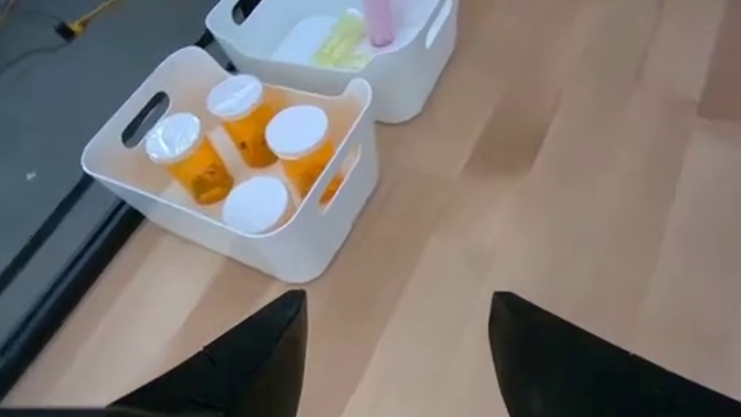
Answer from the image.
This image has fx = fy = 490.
Fingertips to the pink bottle at x=375, y=0: how far? [mm]
399

Fingertips to the yellow-green bottle at x=343, y=43: how far? [mm]
440

